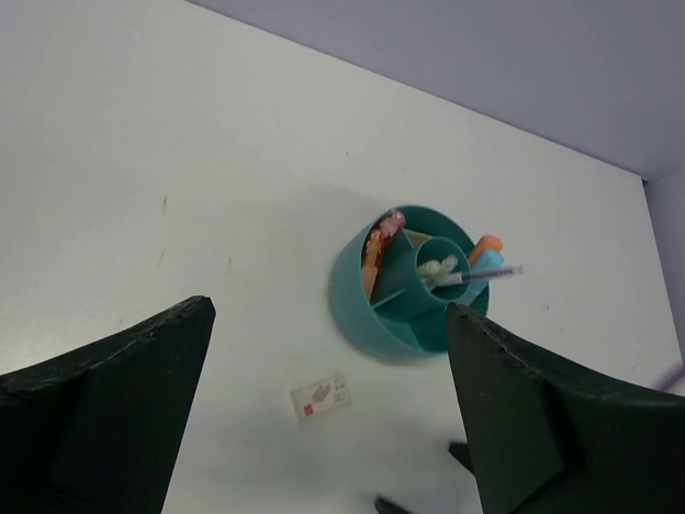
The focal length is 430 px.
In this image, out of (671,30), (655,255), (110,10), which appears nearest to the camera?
(110,10)

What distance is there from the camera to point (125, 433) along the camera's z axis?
93 millimetres

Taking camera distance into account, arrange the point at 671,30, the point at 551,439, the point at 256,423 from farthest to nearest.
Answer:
the point at 671,30, the point at 256,423, the point at 551,439

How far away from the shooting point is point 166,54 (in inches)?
18.77

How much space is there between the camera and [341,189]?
1.697 ft

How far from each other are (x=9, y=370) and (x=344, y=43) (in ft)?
1.659

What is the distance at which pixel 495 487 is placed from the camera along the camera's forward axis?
0.324 feet

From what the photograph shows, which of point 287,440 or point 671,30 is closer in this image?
point 287,440

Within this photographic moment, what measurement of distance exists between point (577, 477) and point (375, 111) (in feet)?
1.853

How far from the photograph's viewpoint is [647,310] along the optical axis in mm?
691

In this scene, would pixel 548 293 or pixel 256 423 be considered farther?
pixel 548 293

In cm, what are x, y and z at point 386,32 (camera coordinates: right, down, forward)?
(5.6, -28.3, 54.2)

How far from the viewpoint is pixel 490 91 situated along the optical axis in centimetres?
63.0

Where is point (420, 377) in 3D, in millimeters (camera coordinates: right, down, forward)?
(88, 135, 481)

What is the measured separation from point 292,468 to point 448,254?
0.812ft

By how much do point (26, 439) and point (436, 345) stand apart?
390mm

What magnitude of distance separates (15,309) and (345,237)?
315mm

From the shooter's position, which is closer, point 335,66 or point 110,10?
point 110,10

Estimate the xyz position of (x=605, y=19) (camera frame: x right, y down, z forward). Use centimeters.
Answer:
(31.3, -28.3, 51.1)

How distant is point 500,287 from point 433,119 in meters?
0.257

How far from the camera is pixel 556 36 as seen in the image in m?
0.537

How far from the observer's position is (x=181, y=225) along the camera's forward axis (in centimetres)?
42.4

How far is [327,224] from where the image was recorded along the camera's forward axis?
494mm
